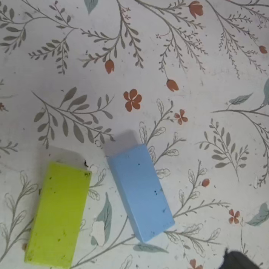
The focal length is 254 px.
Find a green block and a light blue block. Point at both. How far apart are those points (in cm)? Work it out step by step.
Green block: at (57, 215), depth ≈ 16.7 cm
Light blue block: at (140, 191), depth ≈ 18.5 cm
Gap in the image plane ≈ 5.7 cm
Depth gap = 18.5 − 16.7 = 1.8 cm
Total distance = √(gap in the image plane² + depth gap²) = √(5.7² + 1.8²) = 6.0 cm
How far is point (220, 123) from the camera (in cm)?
22.8
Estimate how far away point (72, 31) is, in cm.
20.0
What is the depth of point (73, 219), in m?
0.17
